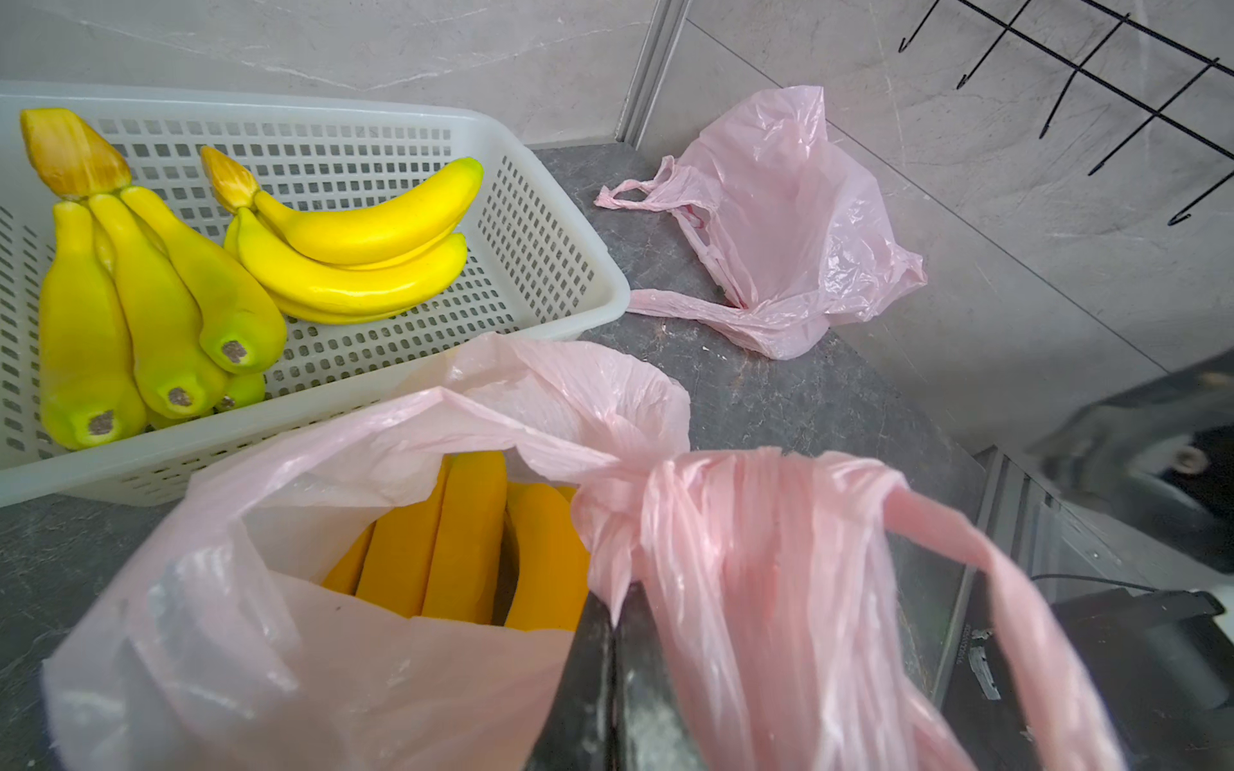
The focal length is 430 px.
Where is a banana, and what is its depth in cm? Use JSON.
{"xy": [241, 338], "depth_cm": 19.6}
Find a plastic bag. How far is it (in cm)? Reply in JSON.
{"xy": [769, 196], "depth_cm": 55.0}
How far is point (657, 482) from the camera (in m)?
0.088
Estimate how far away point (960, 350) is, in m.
0.574
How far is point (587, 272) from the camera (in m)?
0.357
